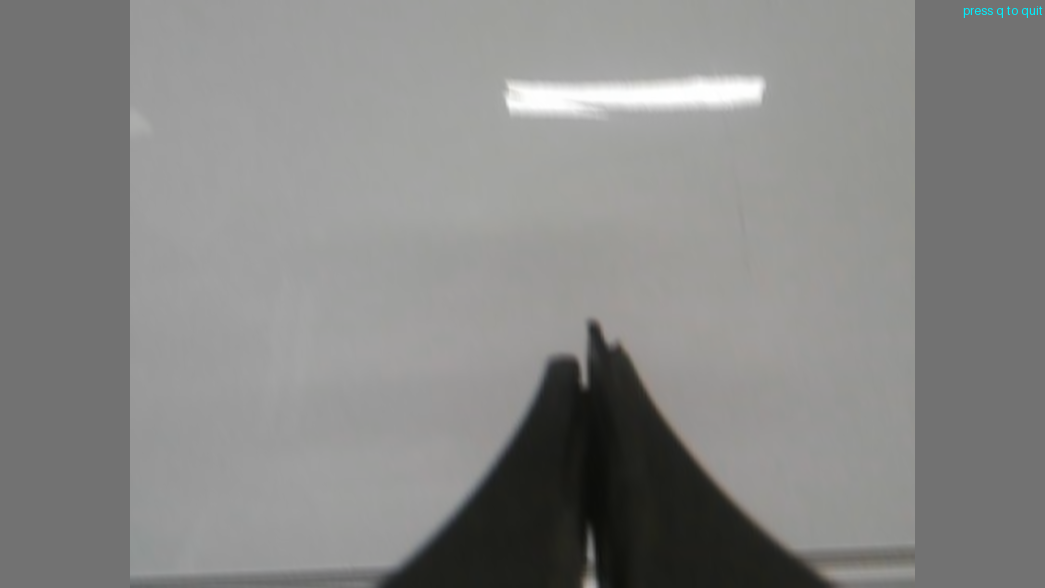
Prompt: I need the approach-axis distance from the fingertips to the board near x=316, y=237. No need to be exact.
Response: 21 cm

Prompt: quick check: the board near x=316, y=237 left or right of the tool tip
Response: Left

